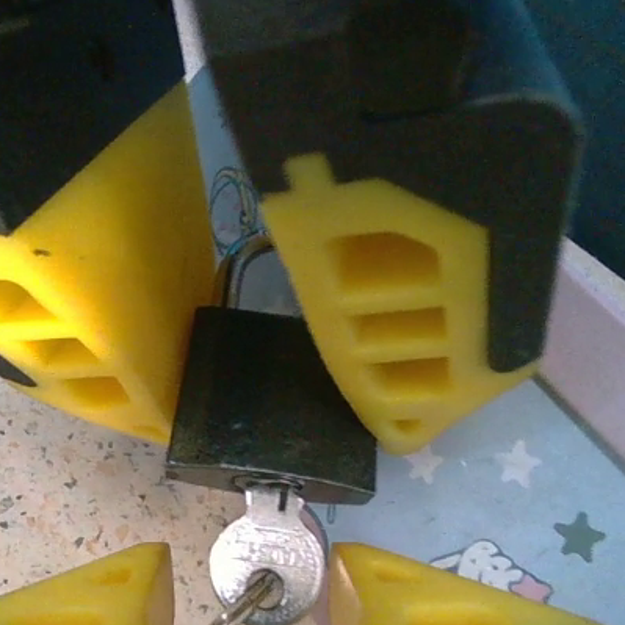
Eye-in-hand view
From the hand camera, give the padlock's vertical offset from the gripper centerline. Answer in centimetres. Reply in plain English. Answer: I'd say 2.2 cm up.
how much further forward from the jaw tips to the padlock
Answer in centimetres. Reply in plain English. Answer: Around 1.1 cm forward.
